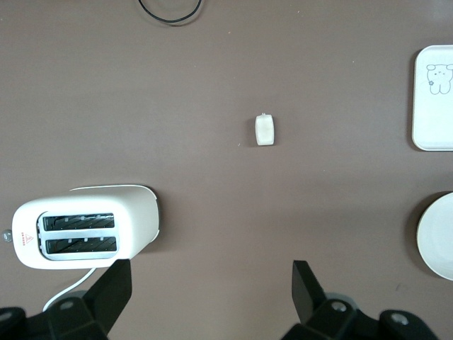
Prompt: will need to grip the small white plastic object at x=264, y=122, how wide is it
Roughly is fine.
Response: 4 centimeters

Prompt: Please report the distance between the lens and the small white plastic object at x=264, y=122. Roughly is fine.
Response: 56 centimeters

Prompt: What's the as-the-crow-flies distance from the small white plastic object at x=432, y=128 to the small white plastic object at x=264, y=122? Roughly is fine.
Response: 37 centimeters

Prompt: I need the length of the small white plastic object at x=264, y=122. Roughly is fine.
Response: 6 centimeters

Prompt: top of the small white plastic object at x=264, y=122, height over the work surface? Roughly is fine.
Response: 5 centimeters

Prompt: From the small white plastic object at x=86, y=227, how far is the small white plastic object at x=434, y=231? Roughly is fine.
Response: 73 centimeters

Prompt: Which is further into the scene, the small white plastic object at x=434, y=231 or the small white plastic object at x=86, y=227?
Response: the small white plastic object at x=434, y=231

